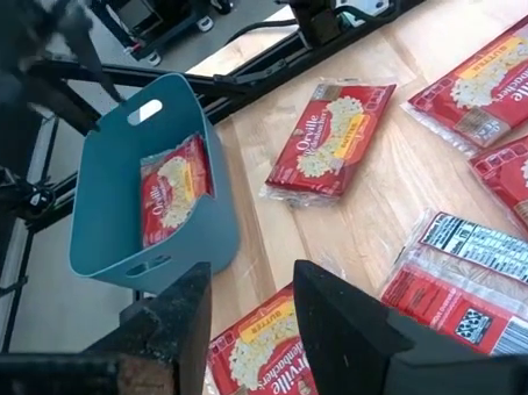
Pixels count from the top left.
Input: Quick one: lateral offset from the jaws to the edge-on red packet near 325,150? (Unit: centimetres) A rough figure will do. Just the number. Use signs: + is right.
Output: 12
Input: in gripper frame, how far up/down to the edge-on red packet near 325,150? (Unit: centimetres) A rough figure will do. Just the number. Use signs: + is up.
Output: -3
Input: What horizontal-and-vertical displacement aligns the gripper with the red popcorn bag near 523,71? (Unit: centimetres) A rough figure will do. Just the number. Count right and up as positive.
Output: 29, 6
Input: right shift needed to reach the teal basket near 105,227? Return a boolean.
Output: False
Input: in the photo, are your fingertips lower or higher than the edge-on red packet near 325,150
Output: Lower
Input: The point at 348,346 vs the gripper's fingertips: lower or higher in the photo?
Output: Lower
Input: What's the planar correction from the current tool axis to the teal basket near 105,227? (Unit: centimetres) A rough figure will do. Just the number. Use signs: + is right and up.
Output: -16, -14
